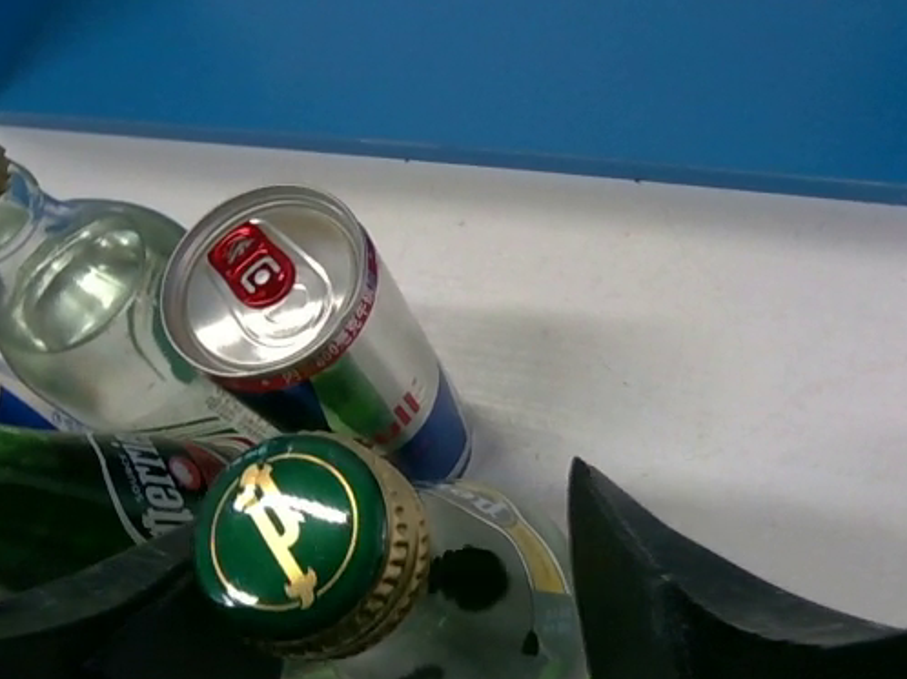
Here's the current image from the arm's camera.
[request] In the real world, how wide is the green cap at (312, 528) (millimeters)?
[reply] About 28 mm.
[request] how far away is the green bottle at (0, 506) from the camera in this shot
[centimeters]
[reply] Close to 12.5 cm.
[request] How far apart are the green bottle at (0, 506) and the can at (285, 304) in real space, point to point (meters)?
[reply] I'd say 0.069 m.
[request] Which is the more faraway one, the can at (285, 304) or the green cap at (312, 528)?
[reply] That's the can.
